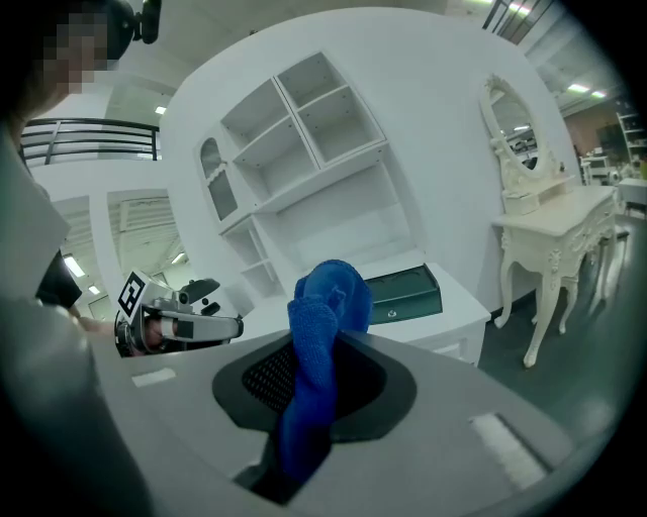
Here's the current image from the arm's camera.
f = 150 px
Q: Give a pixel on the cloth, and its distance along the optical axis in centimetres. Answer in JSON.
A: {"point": [314, 352], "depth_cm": 7.8}
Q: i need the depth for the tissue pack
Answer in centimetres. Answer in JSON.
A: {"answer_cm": null}
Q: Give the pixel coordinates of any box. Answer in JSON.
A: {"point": [403, 293]}
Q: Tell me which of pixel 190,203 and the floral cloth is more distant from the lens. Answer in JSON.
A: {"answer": null}
